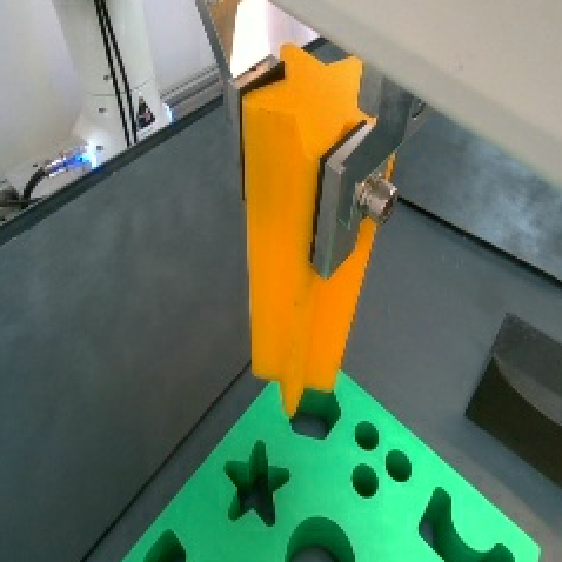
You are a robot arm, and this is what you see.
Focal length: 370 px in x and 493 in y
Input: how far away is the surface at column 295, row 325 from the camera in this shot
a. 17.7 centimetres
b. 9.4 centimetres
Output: a
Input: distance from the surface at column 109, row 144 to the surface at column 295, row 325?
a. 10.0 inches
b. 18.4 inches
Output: b
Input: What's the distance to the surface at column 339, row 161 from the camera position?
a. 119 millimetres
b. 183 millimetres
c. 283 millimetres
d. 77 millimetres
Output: a
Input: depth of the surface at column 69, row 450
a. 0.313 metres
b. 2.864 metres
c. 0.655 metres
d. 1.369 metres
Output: a
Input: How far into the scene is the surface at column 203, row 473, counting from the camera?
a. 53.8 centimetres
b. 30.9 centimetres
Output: b
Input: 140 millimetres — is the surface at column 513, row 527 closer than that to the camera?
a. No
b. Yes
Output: a
